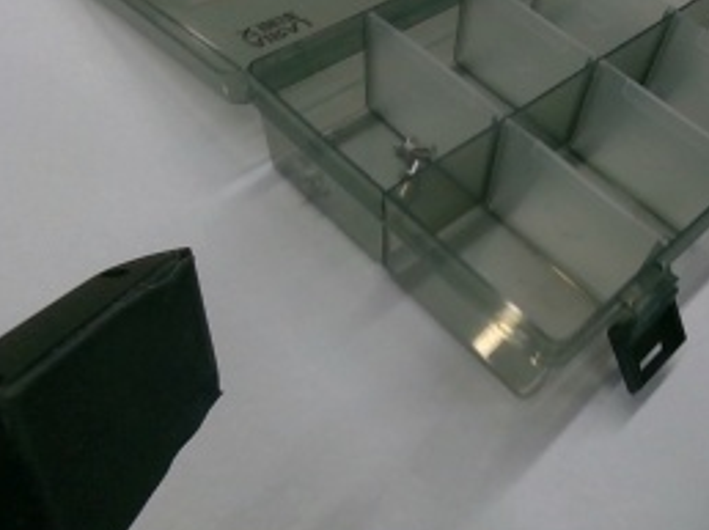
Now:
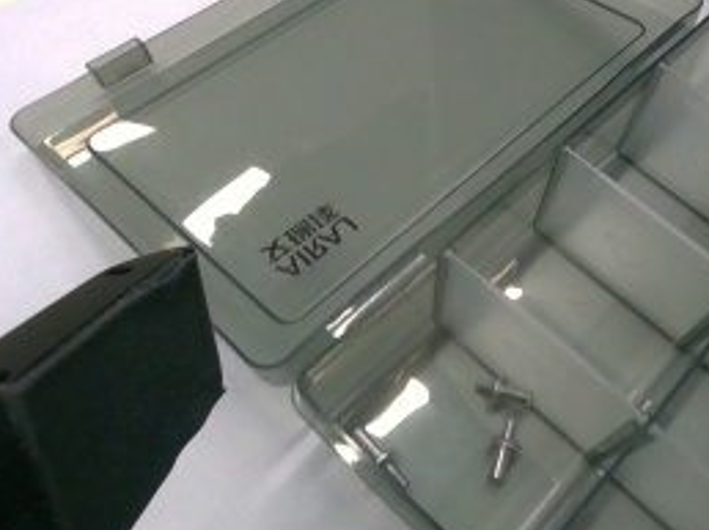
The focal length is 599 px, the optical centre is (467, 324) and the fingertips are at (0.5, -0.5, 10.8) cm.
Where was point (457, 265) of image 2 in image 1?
[377, 24]
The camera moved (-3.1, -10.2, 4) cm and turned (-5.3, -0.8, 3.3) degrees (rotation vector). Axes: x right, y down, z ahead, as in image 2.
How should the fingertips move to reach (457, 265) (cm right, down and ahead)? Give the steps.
Same point in image 1: (377, 24)
Lens distortion: small
Without the rotation = (377, 24) rotated by (5.3, 0.8, -3.3) degrees = (361, -42)
Disparity in y = -42 - 265 = -307 px
Pixels from centre = -42 - 324 = -366 px
Depth = (focal length * move down - pixels from centre * move ahead) / disparity = (599 * (-10.2) - (-366) * 4) / (-307) = (-6109.8 - (-1464)) / (-307) = -4645.8 / (-307) = 15.1 cm
Right of the camera = (x - centre x) * depth / focal length = (457 - 467) * 15.1 / 599 = -0.3 cm
Down from the camera = (y - centre y) * depth / focal length = (265 - 324) * 15.1 / 599 = -1.5 cm
Offset = (right, down, depth) - fingertips = (-0.3, -1.5, 15.1) - (0.5, -0.5, 10.8) = (-0.8, -1.0, 4.3) cm
Between the fingers? no
